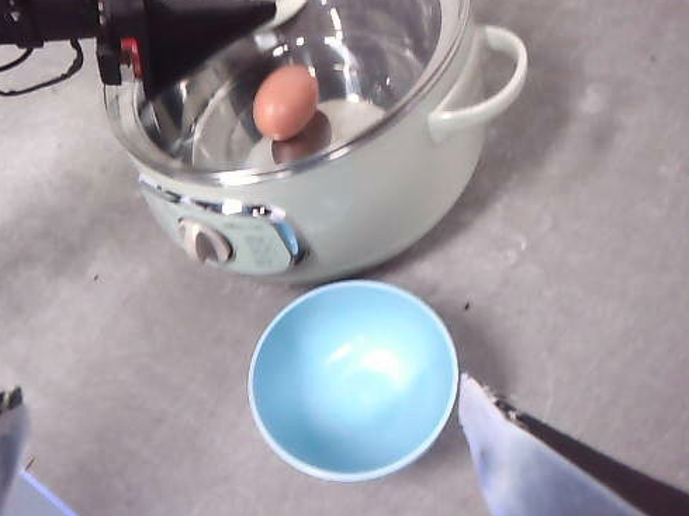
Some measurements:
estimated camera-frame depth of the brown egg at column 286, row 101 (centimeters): 44.4
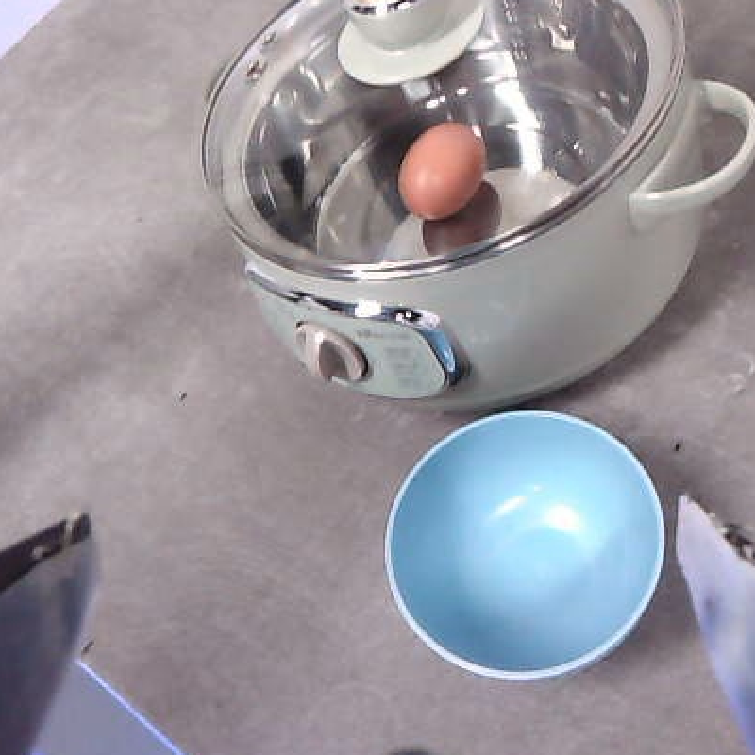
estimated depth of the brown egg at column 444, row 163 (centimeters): 45.1
